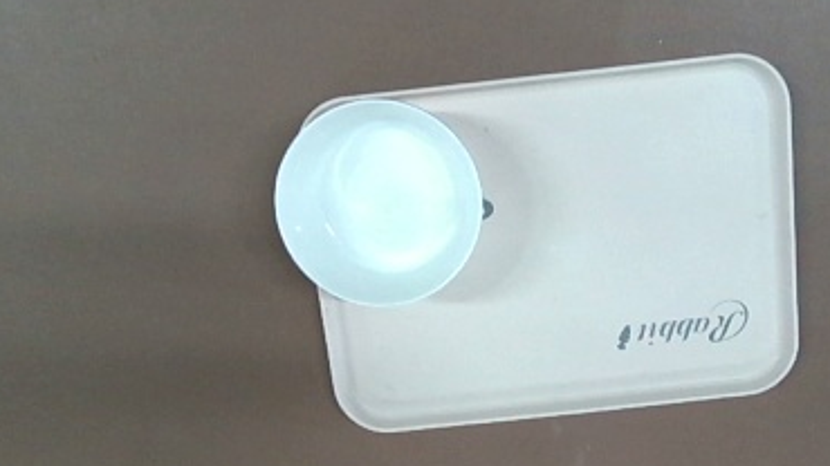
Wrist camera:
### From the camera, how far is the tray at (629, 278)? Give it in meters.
I'd estimate 0.562m.

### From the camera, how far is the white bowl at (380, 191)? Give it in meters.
I'd estimate 0.532m.

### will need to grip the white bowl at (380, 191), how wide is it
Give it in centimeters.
11.6cm or so.

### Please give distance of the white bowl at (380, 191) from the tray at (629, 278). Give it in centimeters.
Somewhere around 16.8cm.

